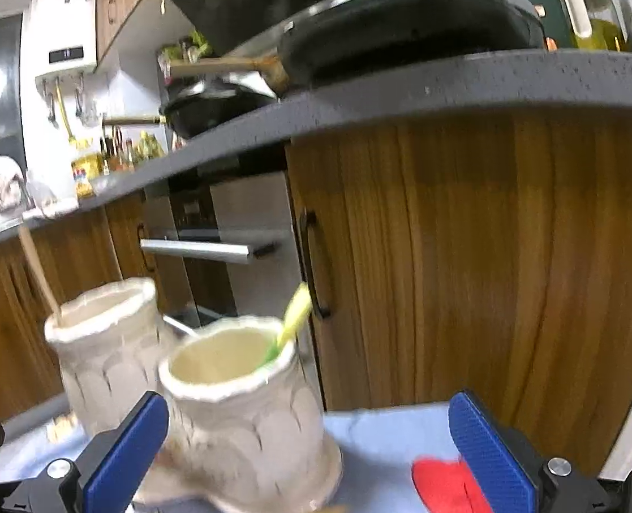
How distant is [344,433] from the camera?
25.3cm

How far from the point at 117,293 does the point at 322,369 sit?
0.37 m

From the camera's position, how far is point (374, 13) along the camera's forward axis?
0.25m

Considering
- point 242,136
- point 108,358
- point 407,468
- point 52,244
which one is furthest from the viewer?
point 52,244

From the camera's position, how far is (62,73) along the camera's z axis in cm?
125.9

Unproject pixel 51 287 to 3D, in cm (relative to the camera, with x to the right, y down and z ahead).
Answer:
(-98.9, 8.4, 102.9)

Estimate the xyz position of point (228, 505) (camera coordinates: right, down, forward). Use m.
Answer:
(-0.055, 0.155, 0.173)

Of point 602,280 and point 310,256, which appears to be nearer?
point 602,280

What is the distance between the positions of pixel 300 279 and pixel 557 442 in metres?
0.40

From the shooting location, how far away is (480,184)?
28.8 cm

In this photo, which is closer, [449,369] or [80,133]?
[449,369]

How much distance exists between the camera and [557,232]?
0.25 metres

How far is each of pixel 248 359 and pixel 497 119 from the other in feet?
0.91

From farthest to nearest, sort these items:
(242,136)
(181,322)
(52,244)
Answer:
(52,244) > (181,322) > (242,136)

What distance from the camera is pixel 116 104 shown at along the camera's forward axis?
147.3 centimetres

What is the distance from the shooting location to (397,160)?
1.121 feet

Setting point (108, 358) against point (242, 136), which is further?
point (242, 136)

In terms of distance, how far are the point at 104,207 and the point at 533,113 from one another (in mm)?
1375

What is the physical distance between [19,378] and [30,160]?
1095 millimetres

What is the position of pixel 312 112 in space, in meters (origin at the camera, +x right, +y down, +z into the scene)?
(-0.003, -0.159, 0.361)

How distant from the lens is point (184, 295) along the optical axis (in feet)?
2.69

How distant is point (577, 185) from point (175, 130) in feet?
3.40

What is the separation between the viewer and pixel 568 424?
0.26 metres
